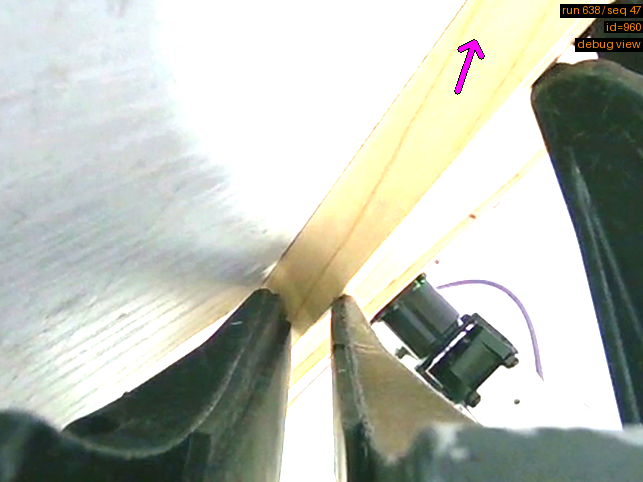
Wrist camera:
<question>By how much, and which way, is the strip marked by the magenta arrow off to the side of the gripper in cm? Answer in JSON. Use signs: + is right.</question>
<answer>{"right_cm": 2.9}</answer>
